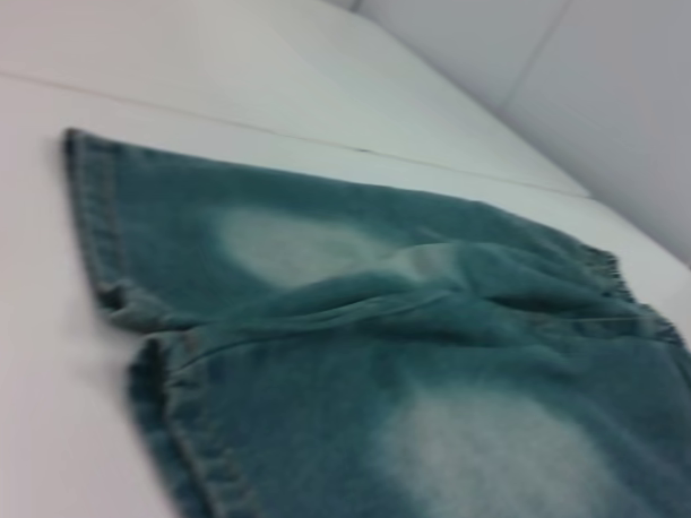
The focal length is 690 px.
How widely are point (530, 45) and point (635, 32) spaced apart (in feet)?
0.534

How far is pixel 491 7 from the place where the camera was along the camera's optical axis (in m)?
1.154

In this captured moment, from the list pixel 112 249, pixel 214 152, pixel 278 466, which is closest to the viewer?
pixel 278 466

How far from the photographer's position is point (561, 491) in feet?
1.108

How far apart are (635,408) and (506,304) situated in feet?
0.328

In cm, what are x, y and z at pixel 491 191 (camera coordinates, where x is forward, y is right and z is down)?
(75.4, 15.9, -7.3)

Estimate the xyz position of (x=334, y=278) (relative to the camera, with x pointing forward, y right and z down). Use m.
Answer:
(0.390, -0.006, 0.011)

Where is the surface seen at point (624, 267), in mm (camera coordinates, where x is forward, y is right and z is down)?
(749, 299, 9)

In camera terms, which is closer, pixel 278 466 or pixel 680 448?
pixel 278 466

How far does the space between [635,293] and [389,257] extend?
352 millimetres

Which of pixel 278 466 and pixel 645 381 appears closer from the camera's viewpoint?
pixel 278 466

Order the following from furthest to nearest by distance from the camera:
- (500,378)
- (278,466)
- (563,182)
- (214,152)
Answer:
(563,182) → (214,152) → (500,378) → (278,466)

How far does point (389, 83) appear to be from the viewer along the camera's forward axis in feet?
3.216

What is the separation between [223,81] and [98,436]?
453mm

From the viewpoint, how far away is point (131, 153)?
424 millimetres

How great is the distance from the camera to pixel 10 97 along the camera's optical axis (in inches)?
16.62

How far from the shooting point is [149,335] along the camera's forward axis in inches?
11.10

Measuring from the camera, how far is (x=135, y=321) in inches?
11.59

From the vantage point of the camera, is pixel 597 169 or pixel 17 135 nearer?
pixel 17 135

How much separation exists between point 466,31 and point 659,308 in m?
0.675

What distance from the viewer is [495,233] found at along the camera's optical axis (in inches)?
21.57

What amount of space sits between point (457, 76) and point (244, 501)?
1062mm

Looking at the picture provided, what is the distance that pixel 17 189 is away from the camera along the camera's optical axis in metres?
0.346
